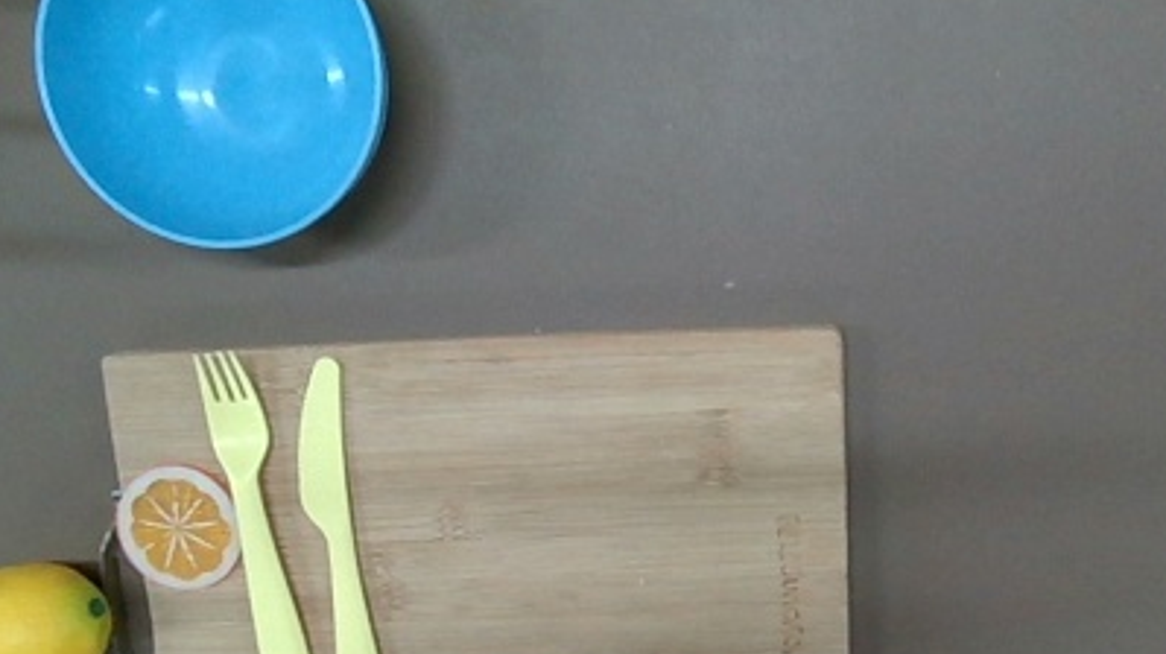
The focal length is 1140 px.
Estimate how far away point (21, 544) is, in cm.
52.9
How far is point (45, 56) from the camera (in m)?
0.434
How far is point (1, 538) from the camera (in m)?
0.528
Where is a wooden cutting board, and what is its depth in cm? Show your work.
Location: (603, 518)
Edges: (149, 596), (844, 573)
Size in pixels = √((844 - 149)² + (596 - 573)²) = 695 px
Physical size ≈ 32.1 cm
Distance = focal length × physical size / size in pixels = 1140 × 32.1 / 695 = 52.7 cm
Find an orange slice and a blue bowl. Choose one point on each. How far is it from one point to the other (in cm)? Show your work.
Orange slice: at (179, 544), depth ≈ 51.2 cm
Blue bowl: at (206, 36), depth ≈ 46.8 cm
Offset in the image plane ≈ 21.7 cm
Depth offset = 51.2 - 46.8 = 4.4 cm
Straight-line distance = √(offset in the image plane² + depth offset²) = √(21.7² + 4.4²) = 22.1 cm
